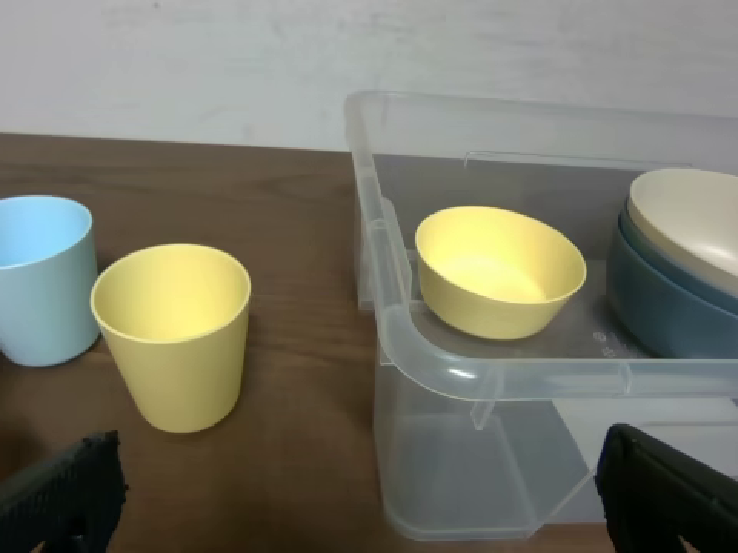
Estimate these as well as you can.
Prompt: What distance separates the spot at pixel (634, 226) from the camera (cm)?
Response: 34.3 centimetres from the camera.

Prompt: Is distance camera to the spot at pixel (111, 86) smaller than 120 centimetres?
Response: Yes.

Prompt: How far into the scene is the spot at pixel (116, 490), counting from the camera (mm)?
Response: About 92 millimetres.

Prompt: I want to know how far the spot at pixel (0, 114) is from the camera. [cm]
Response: Around 56.7 centimetres.

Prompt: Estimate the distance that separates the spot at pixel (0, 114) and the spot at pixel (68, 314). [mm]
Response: approx 438 millimetres

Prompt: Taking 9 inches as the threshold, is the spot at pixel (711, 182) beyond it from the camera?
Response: Yes.

